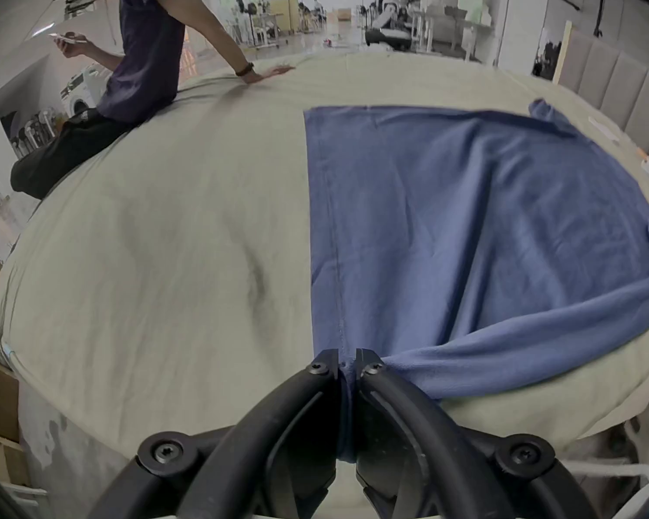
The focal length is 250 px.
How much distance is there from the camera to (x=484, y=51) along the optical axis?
2.292m

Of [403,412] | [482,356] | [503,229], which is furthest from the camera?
[503,229]

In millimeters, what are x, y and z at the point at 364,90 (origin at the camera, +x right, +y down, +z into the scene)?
(74, -331, 408)

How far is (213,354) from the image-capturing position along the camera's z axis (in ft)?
0.494

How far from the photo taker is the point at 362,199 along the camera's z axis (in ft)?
0.719

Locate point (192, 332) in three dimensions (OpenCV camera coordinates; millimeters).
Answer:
(-96, 53, 161)

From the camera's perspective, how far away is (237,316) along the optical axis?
166 millimetres

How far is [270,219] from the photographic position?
0.216 m

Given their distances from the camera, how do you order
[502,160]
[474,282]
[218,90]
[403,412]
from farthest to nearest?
[218,90] > [502,160] > [474,282] > [403,412]

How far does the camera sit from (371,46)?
7.770 ft

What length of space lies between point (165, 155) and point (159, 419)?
0.379 metres

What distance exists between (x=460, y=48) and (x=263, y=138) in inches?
212.52

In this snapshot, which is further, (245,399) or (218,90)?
(218,90)

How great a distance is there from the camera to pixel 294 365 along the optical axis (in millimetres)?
143

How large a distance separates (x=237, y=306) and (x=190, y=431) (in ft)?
0.309

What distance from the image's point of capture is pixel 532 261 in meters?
0.163

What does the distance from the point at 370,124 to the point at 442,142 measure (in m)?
0.102

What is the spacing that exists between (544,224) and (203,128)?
1.720ft

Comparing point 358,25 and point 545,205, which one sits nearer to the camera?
point 545,205

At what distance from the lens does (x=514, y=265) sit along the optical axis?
16.4 cm

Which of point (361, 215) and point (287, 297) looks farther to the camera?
point (361, 215)

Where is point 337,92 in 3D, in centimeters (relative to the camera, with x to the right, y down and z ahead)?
(2.0, -32.4, 41.0)

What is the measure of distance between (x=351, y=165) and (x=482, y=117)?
0.270 m
